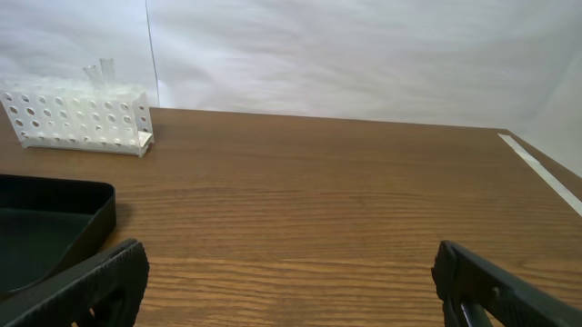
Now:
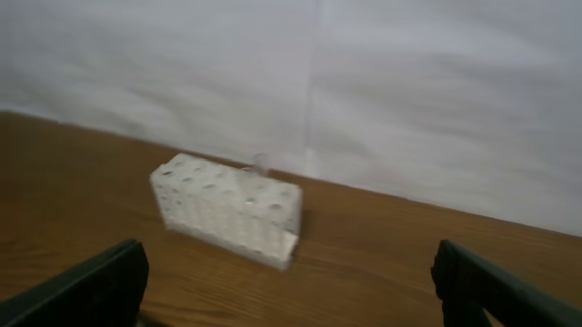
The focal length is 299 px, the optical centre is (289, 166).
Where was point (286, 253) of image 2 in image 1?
[143, 144]
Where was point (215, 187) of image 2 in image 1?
[66, 90]
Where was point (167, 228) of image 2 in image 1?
[25, 146]
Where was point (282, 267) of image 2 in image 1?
[140, 151]
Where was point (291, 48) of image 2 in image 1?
out of view
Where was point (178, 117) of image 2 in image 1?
[20, 62]
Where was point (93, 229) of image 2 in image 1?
out of view
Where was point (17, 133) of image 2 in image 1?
out of view
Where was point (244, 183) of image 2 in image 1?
[95, 87]
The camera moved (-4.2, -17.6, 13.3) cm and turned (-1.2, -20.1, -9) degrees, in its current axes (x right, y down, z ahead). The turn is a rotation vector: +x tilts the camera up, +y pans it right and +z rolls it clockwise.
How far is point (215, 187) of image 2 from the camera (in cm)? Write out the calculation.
Match in image 1: (66, 90)
Lens distortion: small
With the camera's turn undone = (66, 90) rotated by (1.2, 20.1, 9) degrees = (211, 75)
Shift in y = 75 − 187 = -112 px
Pixels from centre = 75 − 166 = -91 px
Depth = (focal length × move down − pixels from centre × move ahead) ÷ shift = (299 × (-17.6) − (-91) × 13.3) ÷ (-112) = (-5262.4 − (-1210.3)) ÷ (-112) = -4052.1 ÷ (-112) = 36.2 cm
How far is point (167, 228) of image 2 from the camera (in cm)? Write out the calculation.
Match in image 1: (25, 146)
Lens distortion: small
With the camera's turn undone = (25, 146) rotated by (1.2, 20.1, 9) degrees = (177, 118)
Shift in y = 118 − 228 = -110 px
Pixels from centre = 118 − 166 = -48 px
Depth = (focal length × move down − pixels from centre × move ahead) ÷ shift = (299 × (-17.6) − (-48) × 13.3) ÷ (-110) = (-5262.4 − (-638.4)) ÷ (-110) = -4624 ÷ (-110) = 42.0 cm
